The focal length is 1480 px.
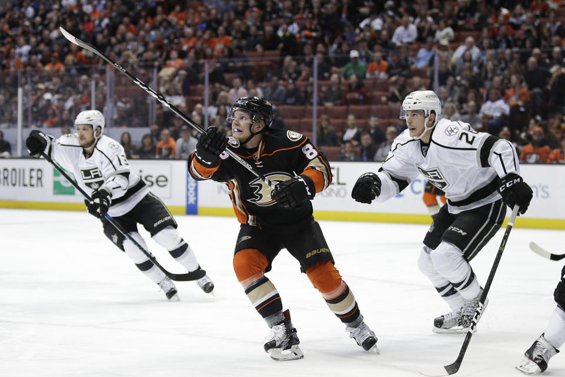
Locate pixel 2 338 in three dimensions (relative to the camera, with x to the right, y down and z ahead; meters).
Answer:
(-1.37, 0.73, 7.23)

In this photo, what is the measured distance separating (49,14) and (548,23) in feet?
47.3

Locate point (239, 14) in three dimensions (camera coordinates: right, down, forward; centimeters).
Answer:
(-82, -331, 2820)

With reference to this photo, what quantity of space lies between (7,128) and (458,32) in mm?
7238

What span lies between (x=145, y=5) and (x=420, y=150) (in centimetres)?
2373

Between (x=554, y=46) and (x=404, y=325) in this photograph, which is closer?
(x=404, y=325)

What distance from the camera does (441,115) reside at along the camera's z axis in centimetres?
1877

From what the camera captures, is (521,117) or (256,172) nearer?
(256,172)

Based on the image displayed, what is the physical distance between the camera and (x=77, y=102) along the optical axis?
74.3 feet

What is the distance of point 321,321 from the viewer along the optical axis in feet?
26.8

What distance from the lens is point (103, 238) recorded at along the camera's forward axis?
16.3 metres

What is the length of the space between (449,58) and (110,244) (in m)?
6.43

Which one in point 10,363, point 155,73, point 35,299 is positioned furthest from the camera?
point 155,73

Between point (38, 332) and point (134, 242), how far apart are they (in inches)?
83.0

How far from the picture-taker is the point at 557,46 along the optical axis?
19766mm

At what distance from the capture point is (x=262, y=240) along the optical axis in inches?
271

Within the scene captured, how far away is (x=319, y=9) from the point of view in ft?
84.3

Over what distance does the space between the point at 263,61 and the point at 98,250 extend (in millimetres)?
8016

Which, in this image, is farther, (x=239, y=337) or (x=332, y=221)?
(x=332, y=221)

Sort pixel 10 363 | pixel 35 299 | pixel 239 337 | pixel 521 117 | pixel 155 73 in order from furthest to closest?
pixel 155 73 → pixel 521 117 → pixel 35 299 → pixel 239 337 → pixel 10 363

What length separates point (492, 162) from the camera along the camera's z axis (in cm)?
706

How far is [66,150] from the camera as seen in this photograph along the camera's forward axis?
10.3 m

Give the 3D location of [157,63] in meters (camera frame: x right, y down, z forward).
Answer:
(-1.86, -1.85, 22.08)
